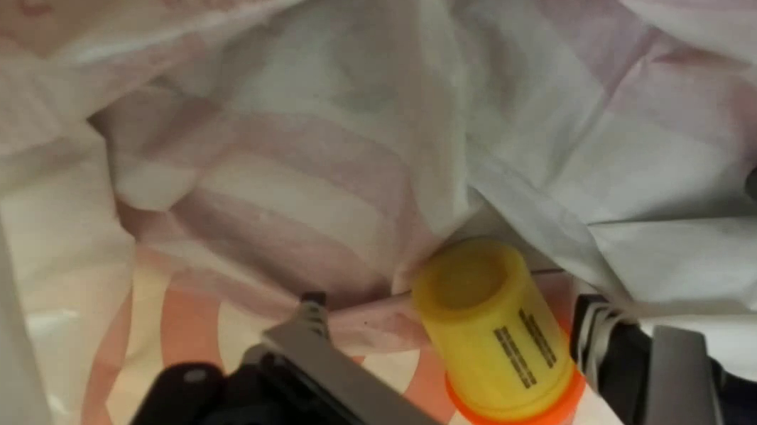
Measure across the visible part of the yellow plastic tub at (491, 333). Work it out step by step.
Actual size ≈ 3.9 cm
Edges: (441, 361), (551, 313)
Apparent size = √((551 − 441)² + (361 − 313)²) = 120 px
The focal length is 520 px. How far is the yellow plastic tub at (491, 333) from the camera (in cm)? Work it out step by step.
Depth = focal length × actual size / apparent size = 520 × 3.9 / 120 = 16.9 cm
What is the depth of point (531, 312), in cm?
16.5
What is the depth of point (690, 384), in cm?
10.5
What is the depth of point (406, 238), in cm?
17.5
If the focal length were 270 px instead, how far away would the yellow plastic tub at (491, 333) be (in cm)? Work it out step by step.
Depth = focal length × actual size / apparent size = 270 × 3.9 / 120 = 8.8 cm
